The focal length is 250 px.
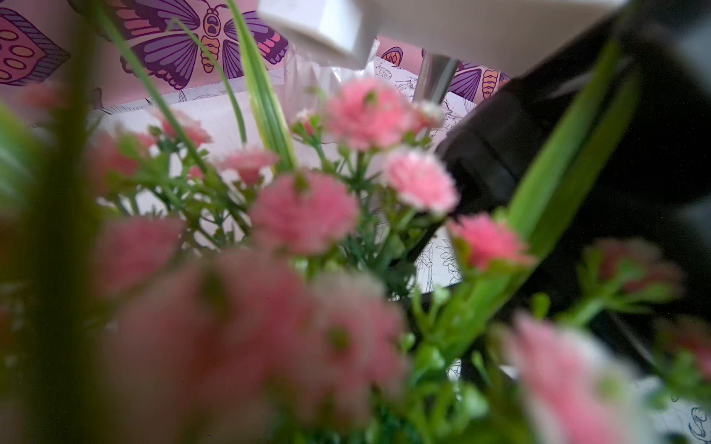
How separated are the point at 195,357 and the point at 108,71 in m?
0.512

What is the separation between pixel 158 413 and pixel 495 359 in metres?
0.052

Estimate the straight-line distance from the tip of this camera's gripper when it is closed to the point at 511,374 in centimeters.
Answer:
6.8

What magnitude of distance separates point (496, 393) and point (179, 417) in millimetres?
49

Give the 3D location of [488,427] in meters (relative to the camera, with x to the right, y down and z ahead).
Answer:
(0.023, 0.032, 0.040)

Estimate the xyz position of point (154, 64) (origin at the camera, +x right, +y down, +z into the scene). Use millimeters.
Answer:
(-300, -227, 396)

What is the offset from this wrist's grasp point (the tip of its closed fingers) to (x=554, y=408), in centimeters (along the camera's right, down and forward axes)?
(2.7, -2.7, -6.3)

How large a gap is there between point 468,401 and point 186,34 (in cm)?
54.8

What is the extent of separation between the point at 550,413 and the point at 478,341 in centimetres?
1.5

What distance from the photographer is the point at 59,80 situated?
1.103 feet

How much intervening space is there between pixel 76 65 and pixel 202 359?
51.0 centimetres

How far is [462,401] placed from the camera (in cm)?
4.6

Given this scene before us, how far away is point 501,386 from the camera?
3.9cm

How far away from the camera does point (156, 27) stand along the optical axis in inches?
14.78

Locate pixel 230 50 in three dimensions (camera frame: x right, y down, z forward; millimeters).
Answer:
(-209, -288, 461)

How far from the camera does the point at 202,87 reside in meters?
0.436

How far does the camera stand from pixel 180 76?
428 mm

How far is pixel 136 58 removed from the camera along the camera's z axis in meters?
0.378

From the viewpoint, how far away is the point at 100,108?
0.371 m

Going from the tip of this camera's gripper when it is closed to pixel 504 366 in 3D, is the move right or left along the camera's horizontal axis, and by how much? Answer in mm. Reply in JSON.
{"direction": "right", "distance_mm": 26}

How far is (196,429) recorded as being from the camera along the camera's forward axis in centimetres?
3.8
